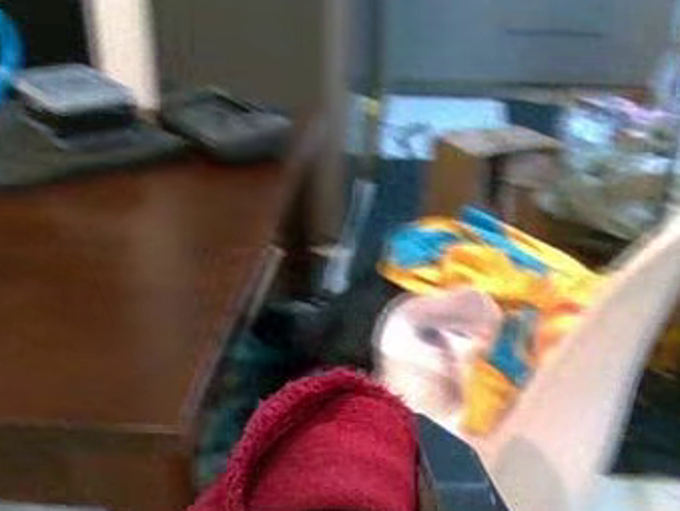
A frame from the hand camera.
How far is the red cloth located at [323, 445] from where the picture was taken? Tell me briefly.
The depth of the red cloth located at [323, 445] is 8cm.
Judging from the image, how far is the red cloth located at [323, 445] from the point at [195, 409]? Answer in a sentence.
The red cloth located at [323, 445] and the point at [195, 409] sit about 39cm from each other.
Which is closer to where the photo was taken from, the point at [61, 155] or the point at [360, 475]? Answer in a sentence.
Of the point at [61, 155] and the point at [360, 475], the lower depth value goes to the point at [360, 475].
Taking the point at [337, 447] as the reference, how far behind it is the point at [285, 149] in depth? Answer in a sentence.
The depth of the point at [285, 149] exceeds that of the point at [337, 447] by 76cm.
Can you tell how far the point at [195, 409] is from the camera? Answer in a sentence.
The z-distance from the camera to the point at [195, 409] is 46cm.
